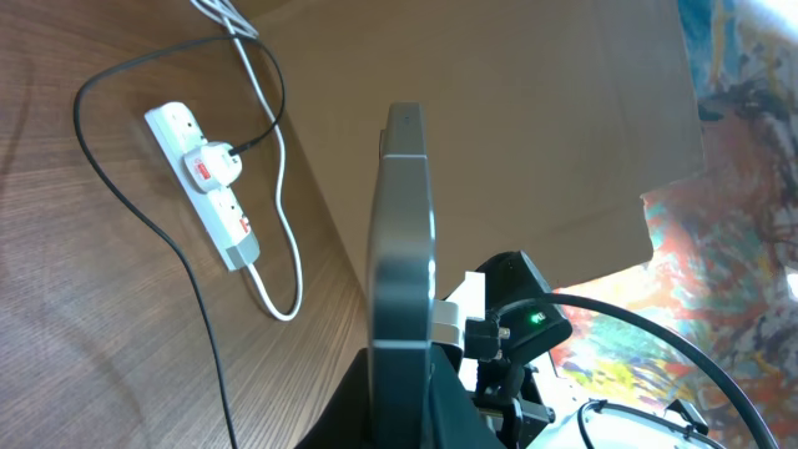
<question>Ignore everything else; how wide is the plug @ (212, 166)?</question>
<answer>56 mm</answer>
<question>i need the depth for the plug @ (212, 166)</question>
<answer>431 mm</answer>
